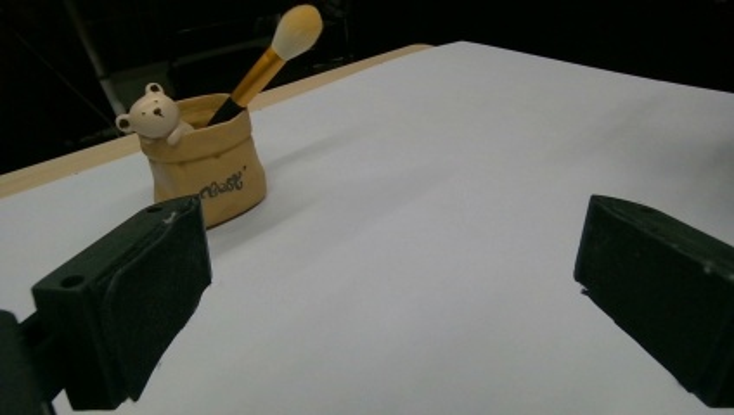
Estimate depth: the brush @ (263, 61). 0.247 m
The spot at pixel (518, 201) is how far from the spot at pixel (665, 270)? 0.236 m
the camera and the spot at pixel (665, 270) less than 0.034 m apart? no
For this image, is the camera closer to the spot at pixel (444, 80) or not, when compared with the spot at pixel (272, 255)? no
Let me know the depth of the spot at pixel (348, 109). 0.443 m
